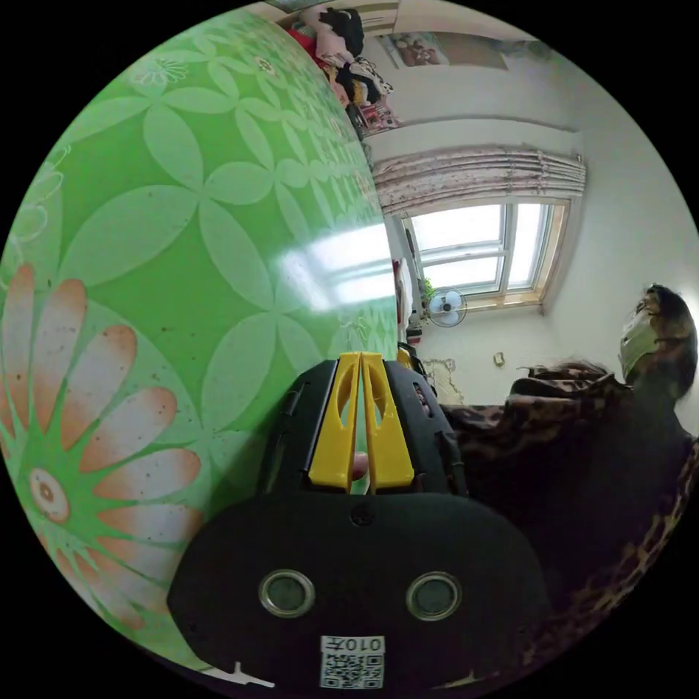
Depth reading at point (x=239, y=298)?
[A] 0.08 metres [B] 0.18 metres [C] 0.04 metres [D] 0.02 metres
[A]
What's the depth to point (x=452, y=273)?
[A] 1.57 metres [B] 2.88 metres
[B]
What's the range from the camera to point (x=437, y=265)?
[A] 2.75 metres [B] 0.57 metres [C] 1.25 metres
[A]
Assess if point (x=453, y=333) is at a larger distance from the camera than point (x=232, y=327).
[A] No [B] Yes
[B]
What depth would a depth sensor at the camera report for point (x=492, y=290)?
[A] 2.92 metres [B] 7.68 metres [C] 4.73 metres
[A]
Please tell me the depth of point (x=457, y=282) as seen from the camera.
[A] 5.35 metres [B] 3.03 metres
[B]
What is the Euclidean distance between point (x=452, y=273) and point (x=239, y=298)?
[A] 3.45 metres [B] 6.63 metres
[A]
